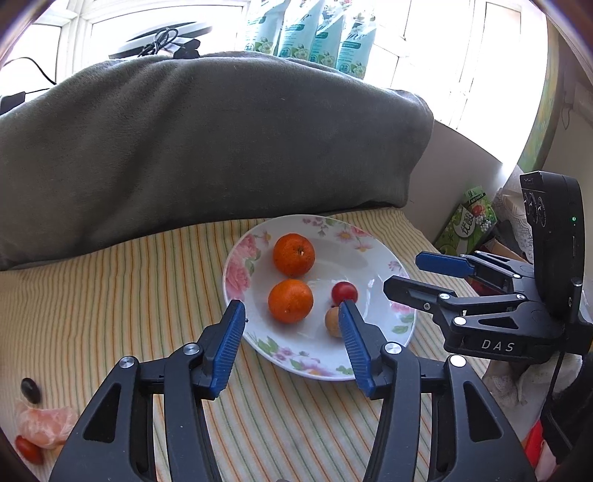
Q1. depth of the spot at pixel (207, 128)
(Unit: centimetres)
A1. About 17.7 centimetres.

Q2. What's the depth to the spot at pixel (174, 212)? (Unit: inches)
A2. About 8.6 inches.

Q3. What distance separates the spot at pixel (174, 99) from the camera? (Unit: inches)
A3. About 5.6 inches.

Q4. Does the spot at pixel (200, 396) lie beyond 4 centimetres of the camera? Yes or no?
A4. Yes.

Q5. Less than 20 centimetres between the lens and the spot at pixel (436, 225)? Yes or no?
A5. No.

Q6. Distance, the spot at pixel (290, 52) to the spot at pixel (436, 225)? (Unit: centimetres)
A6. About 57.4 centimetres.

